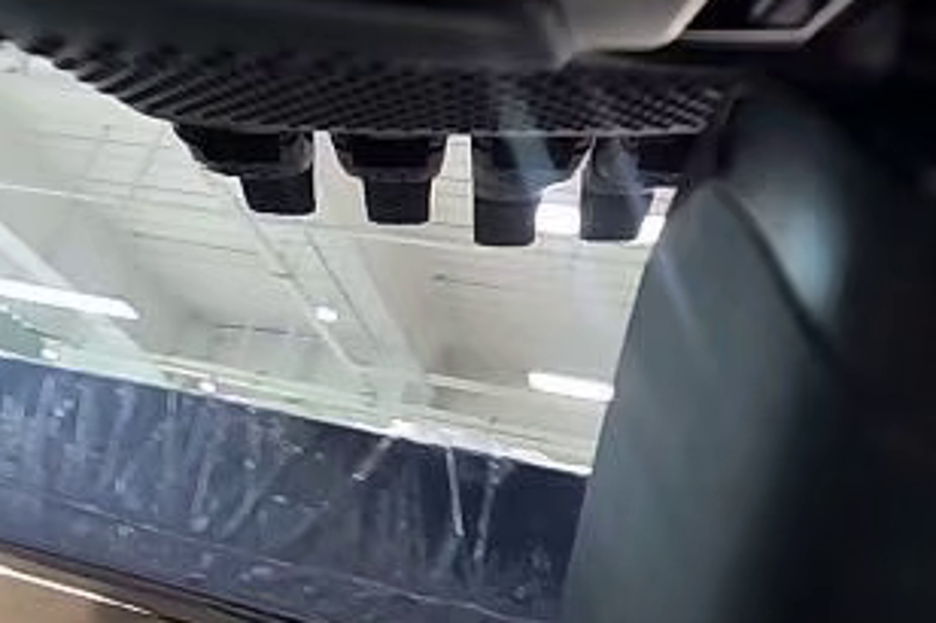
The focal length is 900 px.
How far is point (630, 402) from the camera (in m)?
0.060
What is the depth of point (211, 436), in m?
0.167
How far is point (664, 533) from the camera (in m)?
0.055
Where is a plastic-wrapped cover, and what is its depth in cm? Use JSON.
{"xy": [420, 551], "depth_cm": 15.3}
